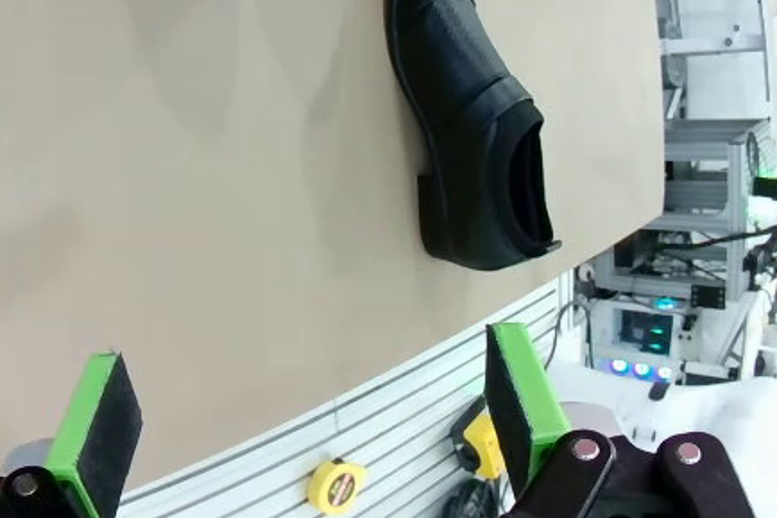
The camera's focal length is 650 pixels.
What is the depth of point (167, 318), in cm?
36.7
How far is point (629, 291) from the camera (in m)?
2.76
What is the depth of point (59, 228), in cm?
32.4
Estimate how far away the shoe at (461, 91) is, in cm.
48.6
